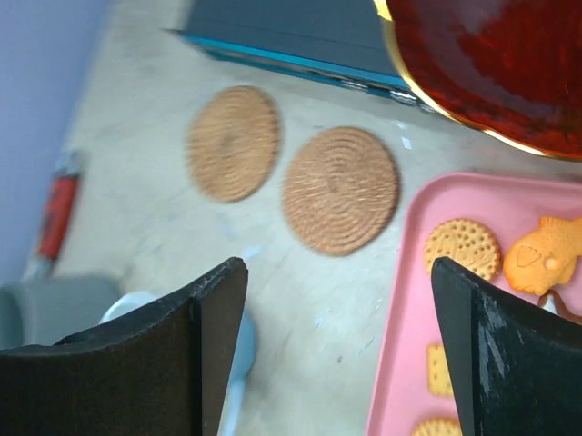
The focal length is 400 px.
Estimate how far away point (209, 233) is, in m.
0.369
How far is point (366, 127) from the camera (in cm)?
30.9
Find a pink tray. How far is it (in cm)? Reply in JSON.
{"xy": [505, 202], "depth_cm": 25.9}
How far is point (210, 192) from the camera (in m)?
0.368
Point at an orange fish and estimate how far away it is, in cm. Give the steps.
Pixel: (540, 259)
Endpoints: (540, 220), (570, 279)
Apparent size = √((570 - 540)² + (279 - 220)²) = 66 px
Real size ≈ 3.9 cm
Distance from the camera = focal length · real size / apparent size = 400 · 3.9 / 66 = 23.6 cm
